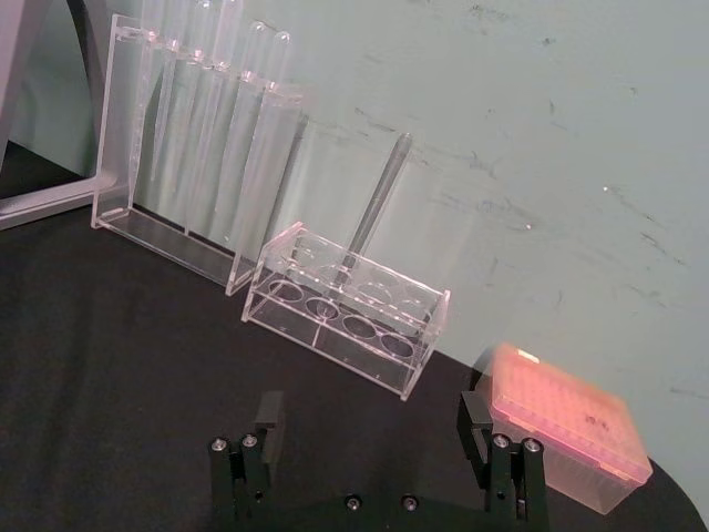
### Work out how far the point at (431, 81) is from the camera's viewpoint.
Approx. 35.4 centimetres

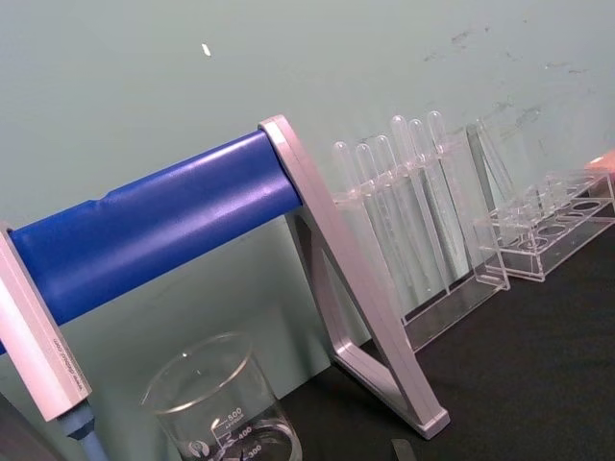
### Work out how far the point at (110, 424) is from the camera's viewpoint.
Approx. 42.2 centimetres

